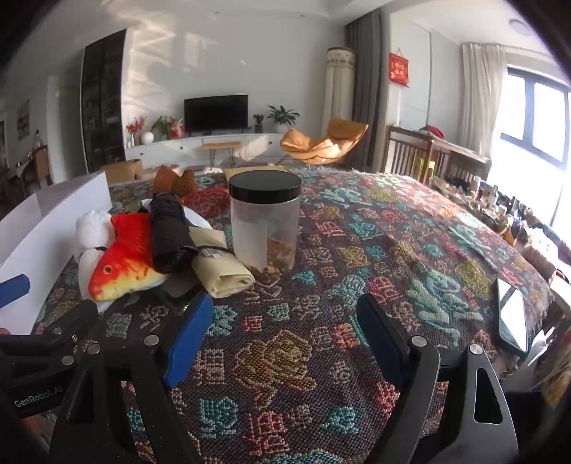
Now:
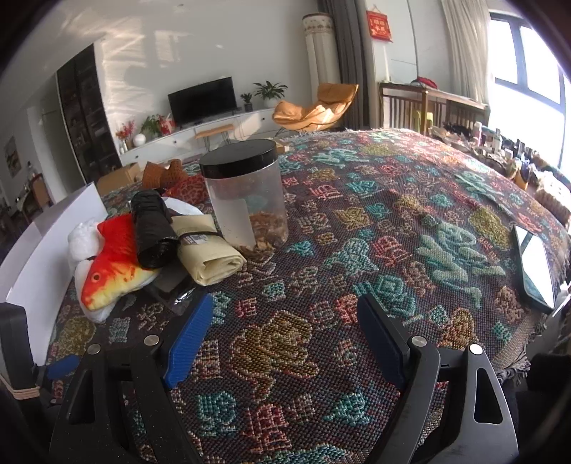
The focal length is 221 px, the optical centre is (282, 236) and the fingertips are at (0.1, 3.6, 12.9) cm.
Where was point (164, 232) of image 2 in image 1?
[184, 240]
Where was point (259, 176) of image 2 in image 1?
[282, 207]
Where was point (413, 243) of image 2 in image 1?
[404, 285]
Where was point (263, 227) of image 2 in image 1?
[273, 252]
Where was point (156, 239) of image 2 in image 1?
[176, 245]
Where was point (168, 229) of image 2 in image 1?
[188, 238]
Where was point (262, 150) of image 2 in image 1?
[290, 185]
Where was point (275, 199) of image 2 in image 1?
[288, 230]
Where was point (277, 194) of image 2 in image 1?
[291, 226]
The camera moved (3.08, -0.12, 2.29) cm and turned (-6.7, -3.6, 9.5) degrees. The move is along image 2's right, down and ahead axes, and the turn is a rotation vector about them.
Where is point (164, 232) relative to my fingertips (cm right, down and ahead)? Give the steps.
In image 1: (184, 240)
Lens distortion: too large to triangulate
Depth ≈ 20.4 cm
Right of the camera ≈ -12.1 cm
Down from the camera ≈ -0.4 cm
From the fingertips = (right, down, depth) − fingertips = (-12.1, -0.4, 20.4) − (0.1, 3.6, 12.9) = (-12.2, -4.0, 7.5) cm
Would the fingertips close on that exact spot? no
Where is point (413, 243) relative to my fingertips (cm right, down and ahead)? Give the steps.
In image 1: (404, 285)
Lens distortion: too large to triangulate
Depth ≈ 23.5 cm
Right of the camera ≈ 15.9 cm
Down from the camera ≈ 0.8 cm
From the fingertips = (right, down, depth) − fingertips = (15.9, 0.8, 23.5) − (0.1, 3.6, 12.9) = (15.8, -2.8, 10.6) cm
Would the fingertips close on that exact spot? no
